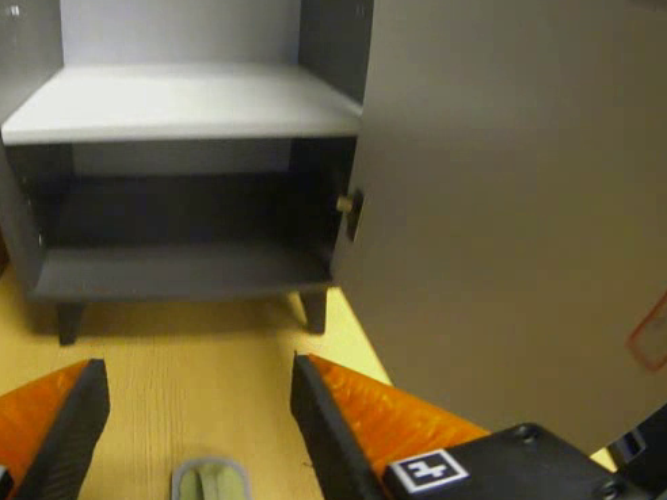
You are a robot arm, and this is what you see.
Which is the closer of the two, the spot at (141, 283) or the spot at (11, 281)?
the spot at (141, 283)

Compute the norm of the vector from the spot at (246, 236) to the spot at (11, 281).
28.5 cm

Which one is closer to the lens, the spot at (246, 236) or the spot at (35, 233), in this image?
the spot at (35, 233)

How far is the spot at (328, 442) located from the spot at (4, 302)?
44.6 cm

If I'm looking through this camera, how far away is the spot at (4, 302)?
38.5 cm

